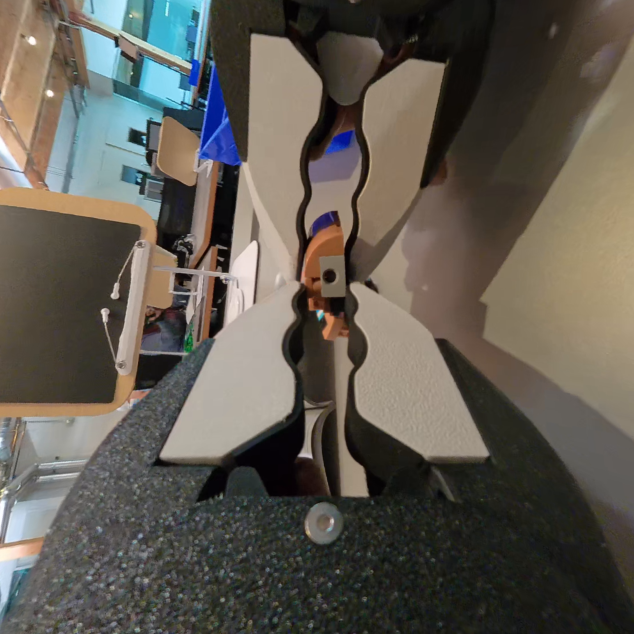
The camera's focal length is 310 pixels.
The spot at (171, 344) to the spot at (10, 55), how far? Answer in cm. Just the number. 558.6
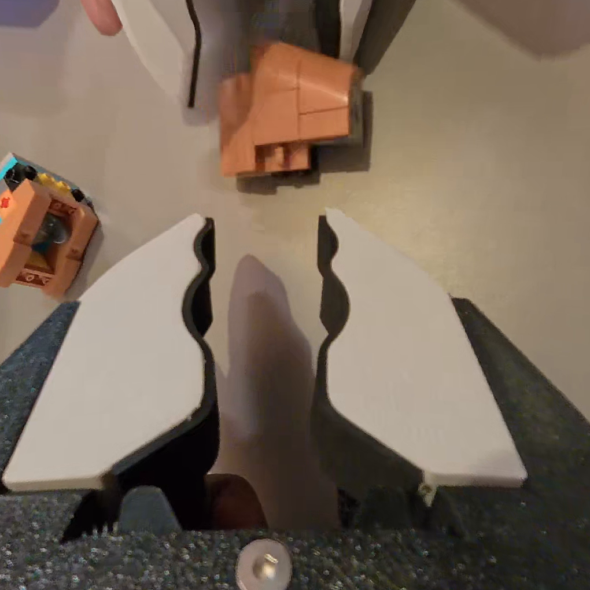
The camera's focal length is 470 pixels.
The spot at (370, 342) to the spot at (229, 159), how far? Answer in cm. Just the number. 9.3
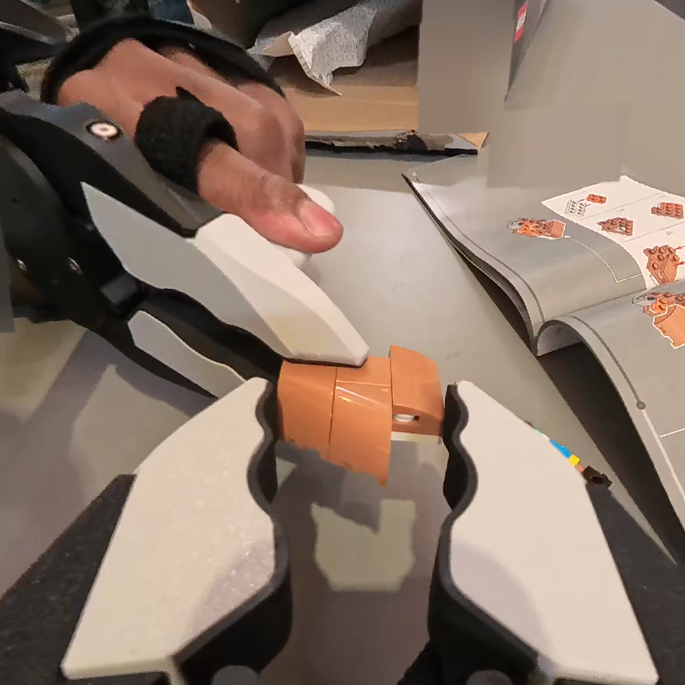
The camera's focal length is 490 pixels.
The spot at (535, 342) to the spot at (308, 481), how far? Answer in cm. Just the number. 12.8
